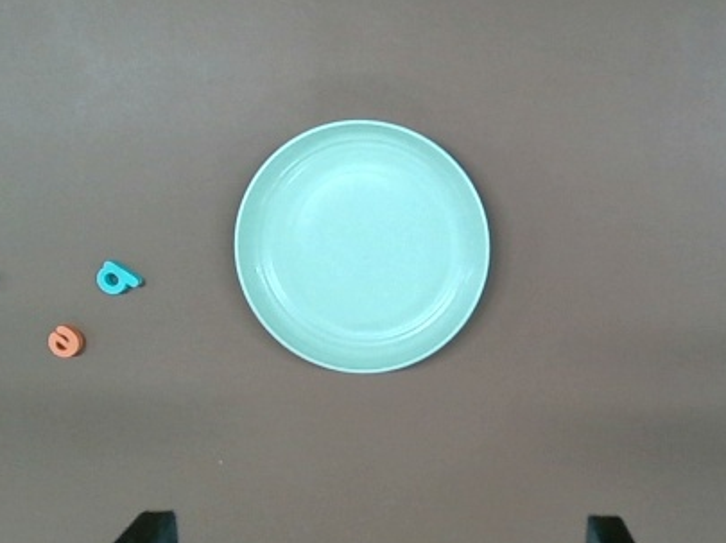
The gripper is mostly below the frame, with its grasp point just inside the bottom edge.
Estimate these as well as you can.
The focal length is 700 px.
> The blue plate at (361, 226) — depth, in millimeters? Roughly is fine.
558
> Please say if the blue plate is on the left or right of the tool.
left
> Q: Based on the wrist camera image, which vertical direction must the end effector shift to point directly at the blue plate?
up
